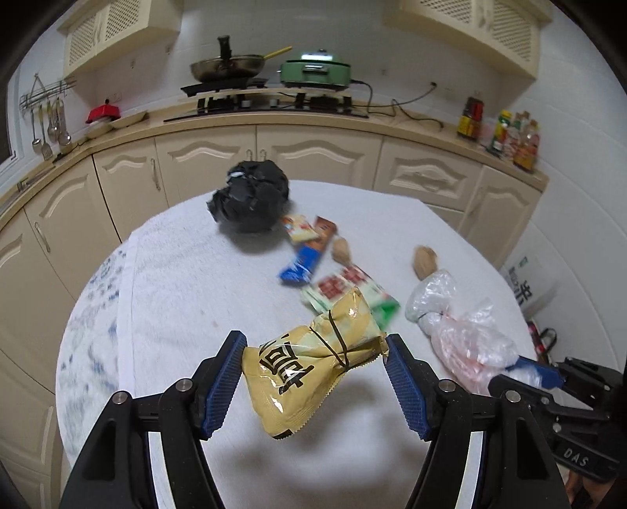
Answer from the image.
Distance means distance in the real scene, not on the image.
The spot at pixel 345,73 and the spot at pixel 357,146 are 30.0 centimetres apart.
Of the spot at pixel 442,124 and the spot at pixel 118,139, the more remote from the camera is the spot at pixel 442,124.
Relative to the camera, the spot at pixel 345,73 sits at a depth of 68.2 centimetres.
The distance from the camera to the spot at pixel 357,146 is 74.6 centimetres.
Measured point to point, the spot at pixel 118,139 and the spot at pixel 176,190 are 36.7 centimetres apart.
